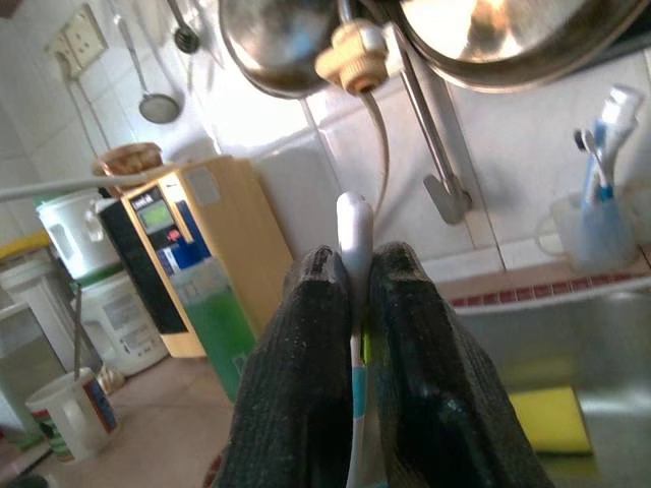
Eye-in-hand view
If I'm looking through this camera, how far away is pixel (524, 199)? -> About 20.2 in
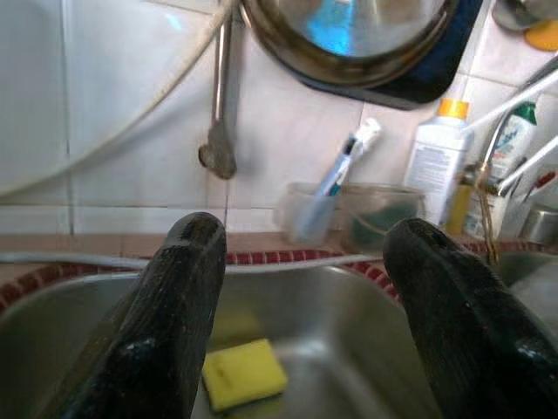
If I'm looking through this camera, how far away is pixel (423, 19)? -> About 15.9 in
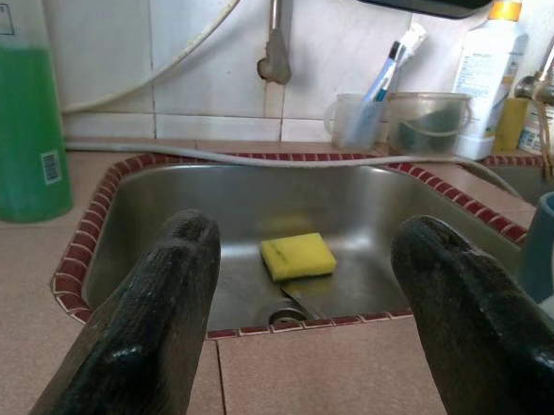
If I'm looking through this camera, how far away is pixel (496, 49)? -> About 21.1 in
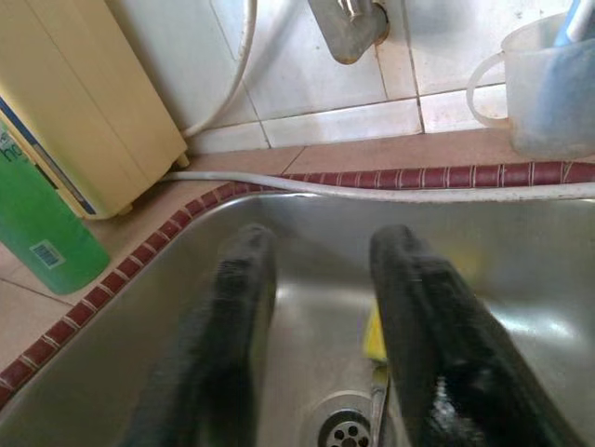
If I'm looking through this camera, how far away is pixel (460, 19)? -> About 11.4 in
